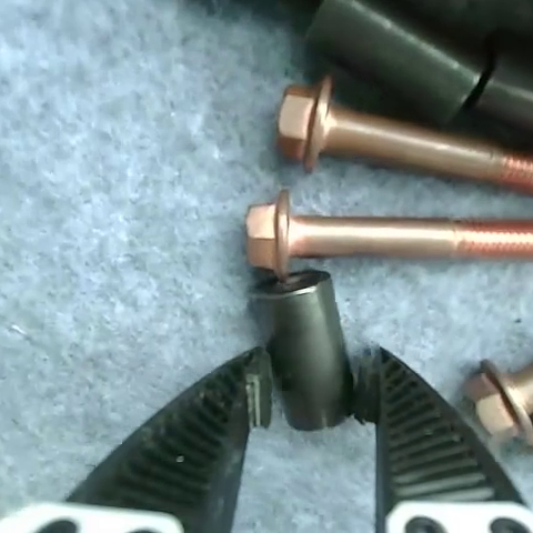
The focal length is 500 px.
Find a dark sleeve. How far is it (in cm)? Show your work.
Position in the image: (302, 332)
Edge pixels: (271, 358), (344, 342)
Size in pixels = sqrt((344 - 271)^2 + (358 - 342)^2) = 75 px
Physical size ≈ 1.6 cm
Depth = focal length * physical size / size in pixels = 500 * 1.6 / 75 = 10.7 cm
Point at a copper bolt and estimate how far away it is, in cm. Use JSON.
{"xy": [411, 239], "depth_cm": 10.8}
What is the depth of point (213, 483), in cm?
8.4
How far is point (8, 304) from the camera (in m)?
0.12
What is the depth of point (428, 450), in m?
0.09
